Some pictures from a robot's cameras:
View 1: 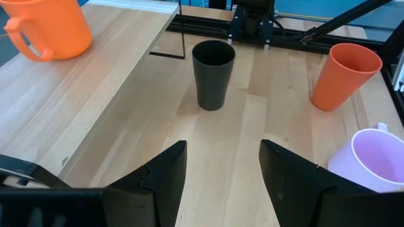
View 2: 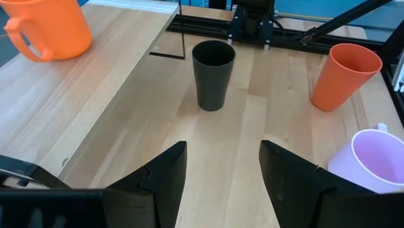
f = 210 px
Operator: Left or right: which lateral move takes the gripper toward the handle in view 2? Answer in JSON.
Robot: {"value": "left"}
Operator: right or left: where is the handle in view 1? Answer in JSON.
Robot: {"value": "left"}
